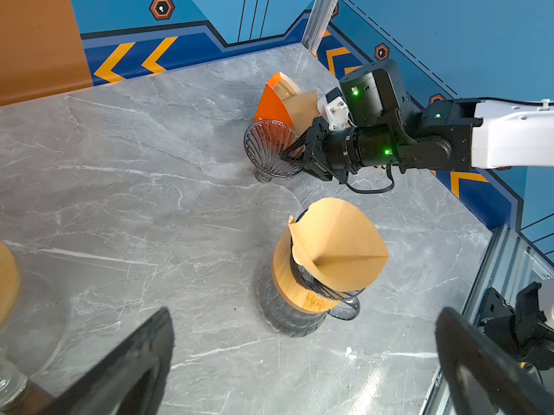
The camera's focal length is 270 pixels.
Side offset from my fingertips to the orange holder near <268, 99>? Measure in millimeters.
It comes to 61 millimeters left.

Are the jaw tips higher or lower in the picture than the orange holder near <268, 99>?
In the picture, the jaw tips appear lower than the orange holder near <268, 99>.

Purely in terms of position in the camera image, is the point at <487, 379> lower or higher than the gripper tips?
In the camera image, the point at <487, 379> appears lower than the gripper tips.

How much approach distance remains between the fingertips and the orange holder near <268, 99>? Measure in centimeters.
It's 42.8 centimeters.

